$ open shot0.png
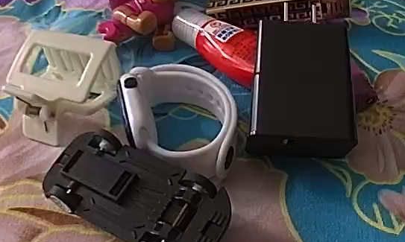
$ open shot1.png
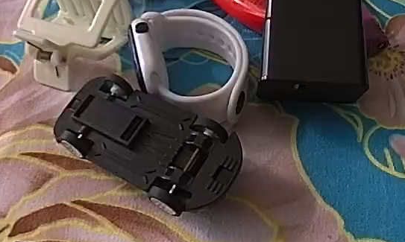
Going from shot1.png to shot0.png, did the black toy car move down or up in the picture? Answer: down
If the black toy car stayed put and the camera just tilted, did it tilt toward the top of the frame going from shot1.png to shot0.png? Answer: yes
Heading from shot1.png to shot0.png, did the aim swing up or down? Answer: up
